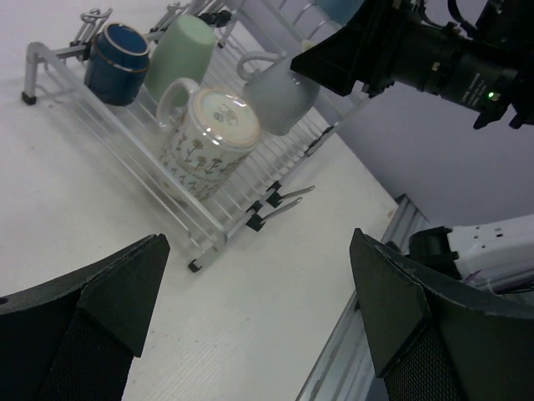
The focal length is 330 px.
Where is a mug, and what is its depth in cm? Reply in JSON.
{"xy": [215, 133], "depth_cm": 32.9}
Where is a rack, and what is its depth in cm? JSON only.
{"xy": [254, 181], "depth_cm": 56.2}
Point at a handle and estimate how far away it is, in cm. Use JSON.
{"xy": [186, 83], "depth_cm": 37.3}
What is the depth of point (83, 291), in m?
0.09
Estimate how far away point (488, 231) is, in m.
0.48
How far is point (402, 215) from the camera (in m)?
0.78
